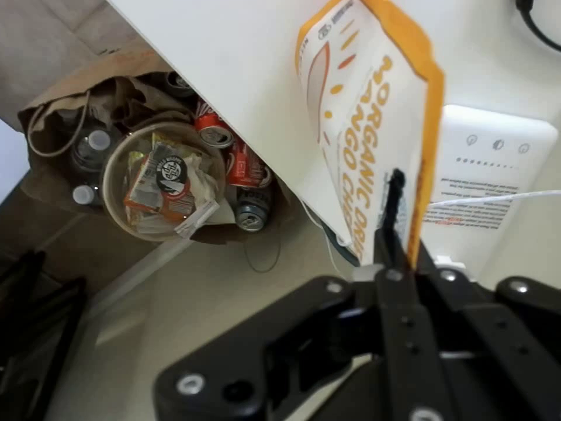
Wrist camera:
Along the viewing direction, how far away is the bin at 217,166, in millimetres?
746 millimeters

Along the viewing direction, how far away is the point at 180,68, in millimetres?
298 millimeters

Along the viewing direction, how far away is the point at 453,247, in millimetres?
382 millimeters

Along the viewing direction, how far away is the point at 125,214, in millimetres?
712 millimeters

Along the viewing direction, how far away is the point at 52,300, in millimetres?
1063 millimeters

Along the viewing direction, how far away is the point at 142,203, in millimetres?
705 millimeters

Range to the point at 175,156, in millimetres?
697 millimeters

